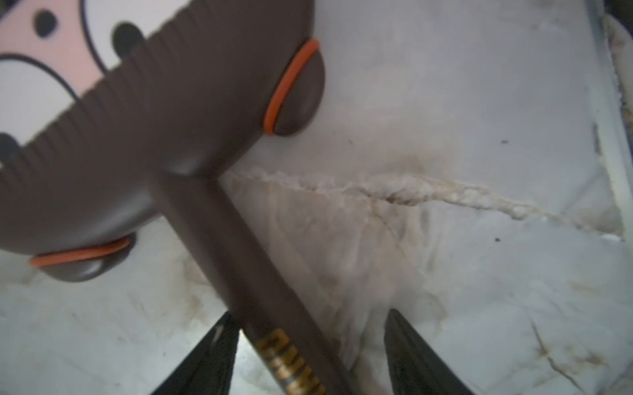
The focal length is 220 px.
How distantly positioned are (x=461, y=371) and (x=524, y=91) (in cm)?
11.2

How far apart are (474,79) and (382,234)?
0.062 metres

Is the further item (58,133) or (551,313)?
(551,313)

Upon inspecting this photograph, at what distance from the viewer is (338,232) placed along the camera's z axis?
0.090 m

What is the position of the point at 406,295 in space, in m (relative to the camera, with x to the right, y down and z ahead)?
(0.040, 0.040, 0.094)

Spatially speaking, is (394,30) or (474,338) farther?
(474,338)

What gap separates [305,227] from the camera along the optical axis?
90 millimetres

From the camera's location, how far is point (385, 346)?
3.68 inches

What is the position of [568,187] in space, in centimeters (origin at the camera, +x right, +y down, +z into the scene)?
(9.8, -0.3, 8.5)

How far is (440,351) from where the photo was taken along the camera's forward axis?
3.90 inches

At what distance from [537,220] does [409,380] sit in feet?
0.249

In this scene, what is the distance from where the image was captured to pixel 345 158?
84 millimetres

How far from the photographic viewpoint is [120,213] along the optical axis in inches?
2.84

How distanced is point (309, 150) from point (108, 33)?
80mm

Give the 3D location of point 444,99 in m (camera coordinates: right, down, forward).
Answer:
(0.048, -0.033, 0.080)

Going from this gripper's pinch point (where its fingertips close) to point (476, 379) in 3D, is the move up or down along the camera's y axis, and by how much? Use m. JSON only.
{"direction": "down", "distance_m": 0.028}

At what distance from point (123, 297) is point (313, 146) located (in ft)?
0.337

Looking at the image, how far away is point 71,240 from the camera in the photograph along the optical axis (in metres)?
0.072

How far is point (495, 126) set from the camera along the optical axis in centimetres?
8.1

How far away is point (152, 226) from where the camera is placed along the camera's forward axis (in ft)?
0.298

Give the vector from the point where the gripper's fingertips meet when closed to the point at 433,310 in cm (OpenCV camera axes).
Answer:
(5.3, -0.4, 0.1)

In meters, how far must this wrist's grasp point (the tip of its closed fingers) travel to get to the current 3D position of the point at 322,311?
0.007

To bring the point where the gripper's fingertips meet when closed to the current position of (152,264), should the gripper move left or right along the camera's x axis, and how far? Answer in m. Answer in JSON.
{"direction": "left", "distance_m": 0.066}

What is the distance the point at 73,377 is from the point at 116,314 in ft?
0.138
